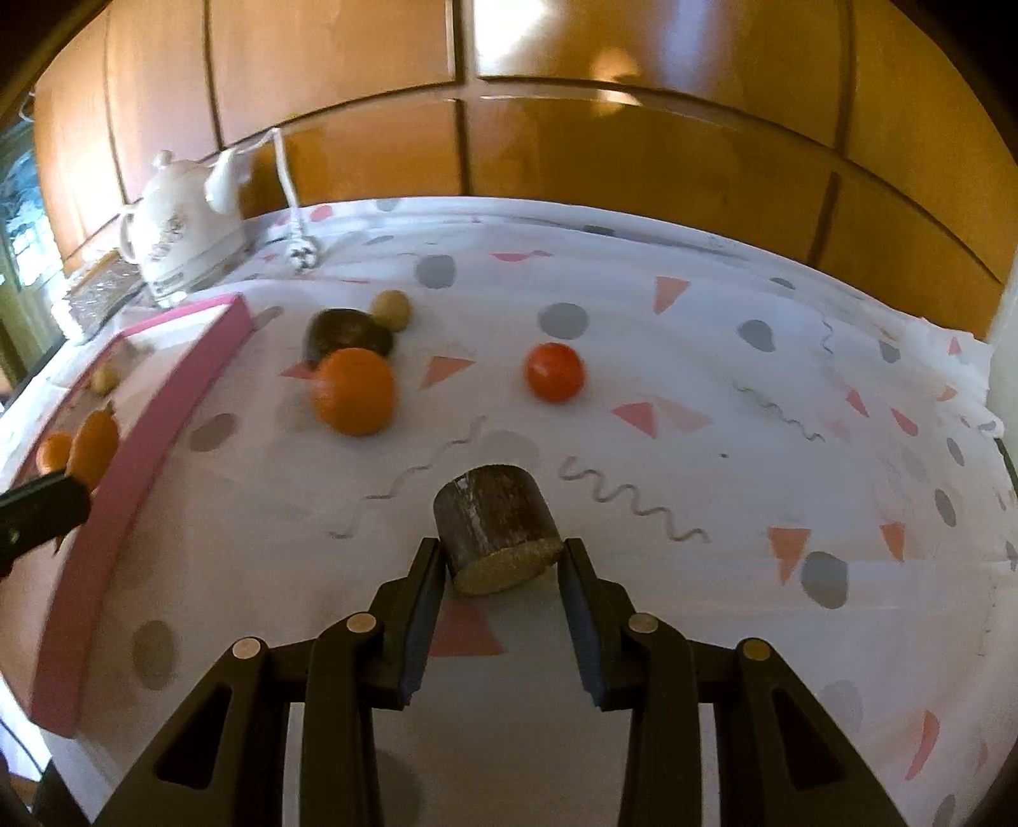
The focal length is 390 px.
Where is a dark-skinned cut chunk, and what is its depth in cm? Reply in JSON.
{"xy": [497, 528], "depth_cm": 10.4}
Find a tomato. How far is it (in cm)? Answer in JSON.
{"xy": [553, 371], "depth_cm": 17.9}
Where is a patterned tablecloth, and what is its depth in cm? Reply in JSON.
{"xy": [763, 445], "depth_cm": 16.9}
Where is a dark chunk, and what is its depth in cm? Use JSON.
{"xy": [347, 331], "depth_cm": 19.1}
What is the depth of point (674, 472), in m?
0.161
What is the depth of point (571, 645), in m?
0.114
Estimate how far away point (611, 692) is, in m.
0.064
